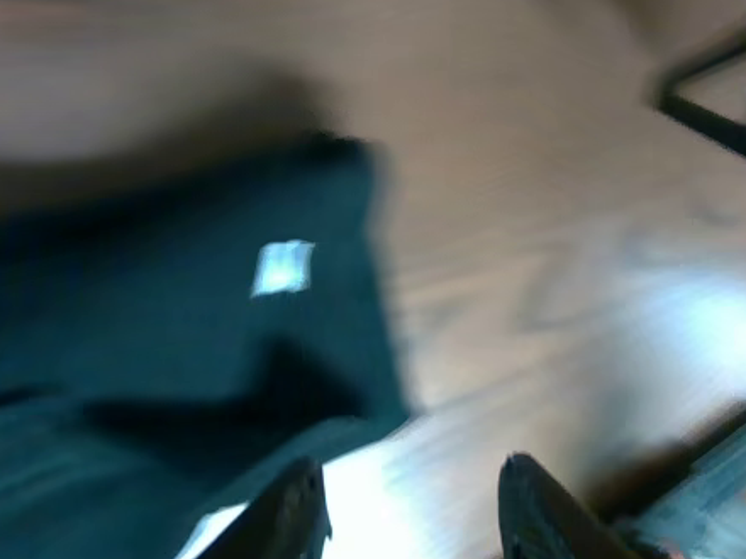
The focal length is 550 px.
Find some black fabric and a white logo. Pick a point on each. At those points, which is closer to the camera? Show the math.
Black fabric: pixel (100, 393), depth ≈ 24.4 cm
White logo: pixel (282, 276), depth ≈ 27.0 cm
Depths: 24.4 < 27.0
Answer: black fabric
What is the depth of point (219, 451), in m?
0.270
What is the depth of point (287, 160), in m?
0.260
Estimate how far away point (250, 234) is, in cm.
25.9
